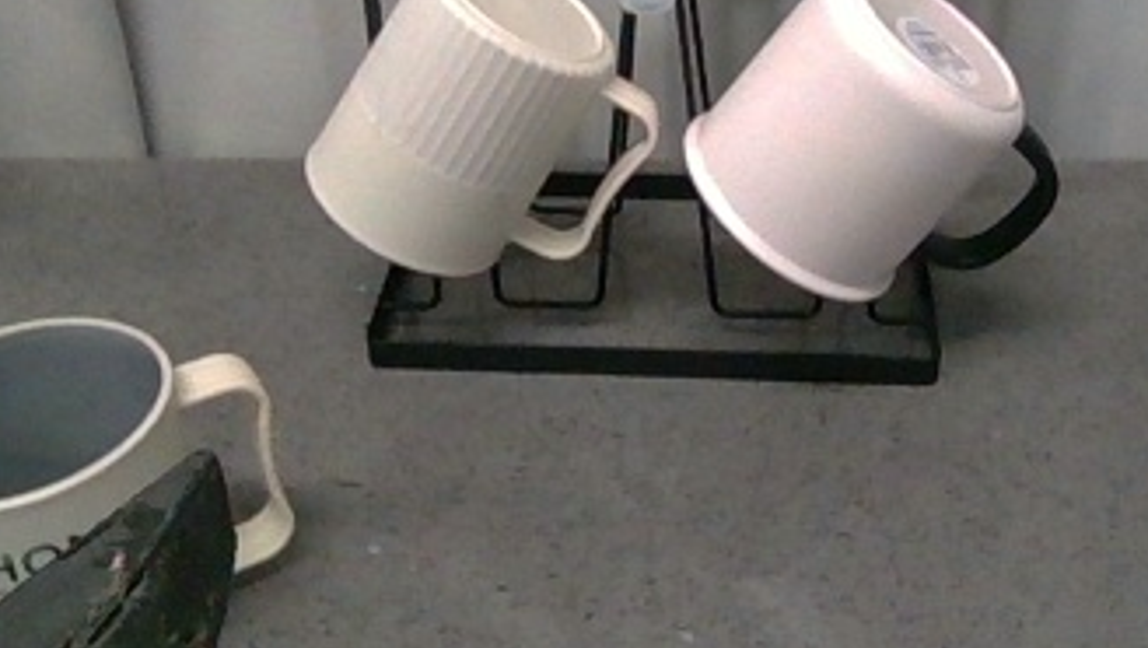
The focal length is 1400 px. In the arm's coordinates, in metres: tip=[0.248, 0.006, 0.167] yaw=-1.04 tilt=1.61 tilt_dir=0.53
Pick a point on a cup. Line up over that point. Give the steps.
Cup: pixel (26, 429)
Spot straight below the gripper: below the picture
Gap right in the picture: about -0.213 m
Gap up in the picture: about 0.264 m
Picture right, in the arm's axes = (cos(yaw), sin(yaw)) = (cos(-1.04), sin(-1.04)) = (0.506, -0.862)
Picture up, in the arm's axes = (-sin(yaw), cos(yaw)) = (0.862, 0.506)
Move = gap right * picture right + gap up * picture up = -0.213 * (0.506, -0.862) + 0.264 * (0.862, 0.506) = (0.120, 0.317) m
Goal = tip + move = (0.248, 0.006) + (0.120, 0.317) = (0.368, 0.323) m
Length of the move = sqrt(0.120^2 + 0.317^2) = 0.339 m
Already lined up (within 0.02 m)? 0.339 >= 0.02, so no
